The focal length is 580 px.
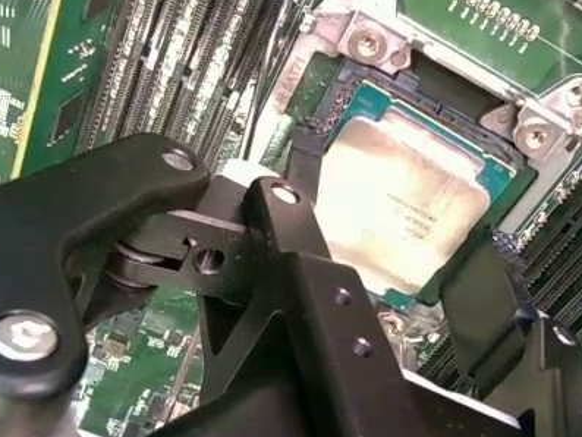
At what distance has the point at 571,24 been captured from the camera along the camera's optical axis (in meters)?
0.13

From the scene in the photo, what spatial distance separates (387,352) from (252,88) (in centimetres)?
8.5

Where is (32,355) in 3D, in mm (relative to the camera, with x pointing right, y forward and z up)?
(-27, 62, -14)

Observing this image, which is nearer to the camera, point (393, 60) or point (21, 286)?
point (21, 286)

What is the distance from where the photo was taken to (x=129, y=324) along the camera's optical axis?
0.631ft

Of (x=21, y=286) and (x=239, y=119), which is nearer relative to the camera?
(x=21, y=286)

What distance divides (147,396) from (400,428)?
16.1 cm

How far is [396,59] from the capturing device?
13.6 centimetres

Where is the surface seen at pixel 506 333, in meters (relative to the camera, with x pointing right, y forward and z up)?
(0.045, 0.116, -0.024)

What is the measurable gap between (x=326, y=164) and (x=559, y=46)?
0.200 ft

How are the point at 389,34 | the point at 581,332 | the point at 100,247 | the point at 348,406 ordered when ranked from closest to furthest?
the point at 348,406
the point at 100,247
the point at 389,34
the point at 581,332

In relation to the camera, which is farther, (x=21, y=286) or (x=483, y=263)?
(x=483, y=263)

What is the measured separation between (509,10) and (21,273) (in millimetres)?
112

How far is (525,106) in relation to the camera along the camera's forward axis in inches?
5.26

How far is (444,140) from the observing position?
0.14m

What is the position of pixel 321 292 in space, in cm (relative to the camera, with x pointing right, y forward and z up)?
(0.5, 8.4, -1.1)

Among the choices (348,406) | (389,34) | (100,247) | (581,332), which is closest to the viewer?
(348,406)

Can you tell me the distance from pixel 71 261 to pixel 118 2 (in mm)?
76

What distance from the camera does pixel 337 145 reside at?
14.2cm

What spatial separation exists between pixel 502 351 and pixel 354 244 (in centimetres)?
5.1

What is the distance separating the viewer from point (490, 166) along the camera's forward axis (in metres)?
0.14

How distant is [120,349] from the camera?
199 millimetres

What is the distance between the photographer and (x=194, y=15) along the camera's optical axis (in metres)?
0.14
